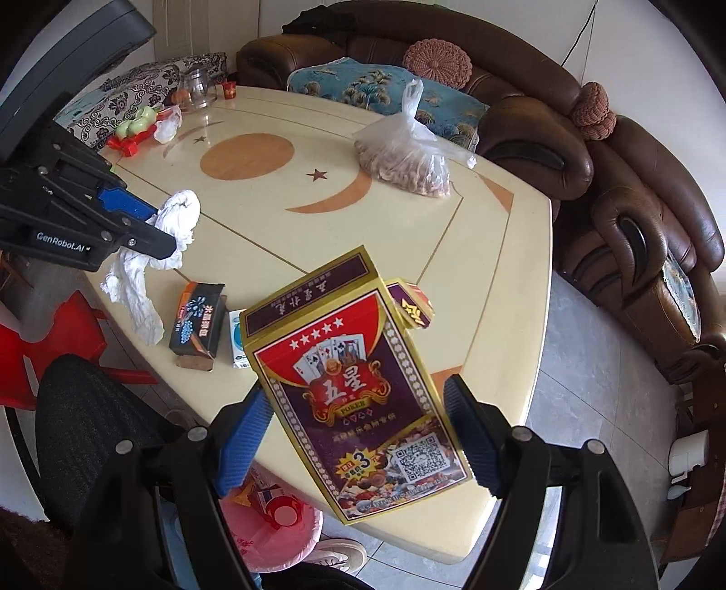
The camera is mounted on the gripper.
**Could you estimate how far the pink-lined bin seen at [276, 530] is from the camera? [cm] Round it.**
47

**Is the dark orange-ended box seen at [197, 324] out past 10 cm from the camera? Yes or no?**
yes

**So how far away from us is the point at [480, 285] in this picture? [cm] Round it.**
38

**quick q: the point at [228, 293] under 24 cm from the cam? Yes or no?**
no

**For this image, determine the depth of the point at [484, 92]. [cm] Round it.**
102

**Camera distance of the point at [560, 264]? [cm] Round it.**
108

